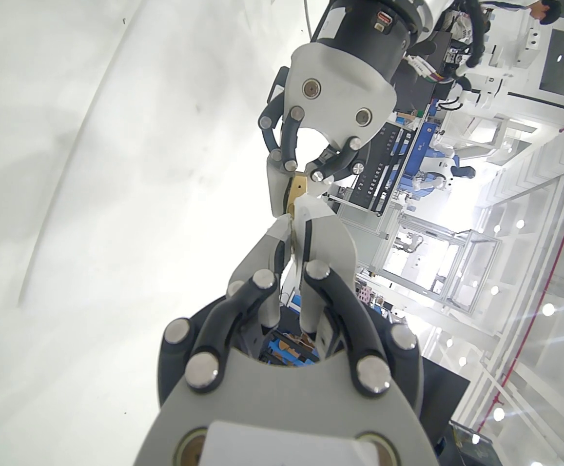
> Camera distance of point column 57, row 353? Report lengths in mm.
approx. 190 mm
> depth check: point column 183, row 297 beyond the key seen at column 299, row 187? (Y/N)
Y
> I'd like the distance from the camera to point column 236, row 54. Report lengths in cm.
approx. 21.4 cm
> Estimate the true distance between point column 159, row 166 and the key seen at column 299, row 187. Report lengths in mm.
approx. 131 mm
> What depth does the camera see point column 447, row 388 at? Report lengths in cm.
approx. 181.1 cm
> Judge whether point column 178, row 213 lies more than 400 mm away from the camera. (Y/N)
N
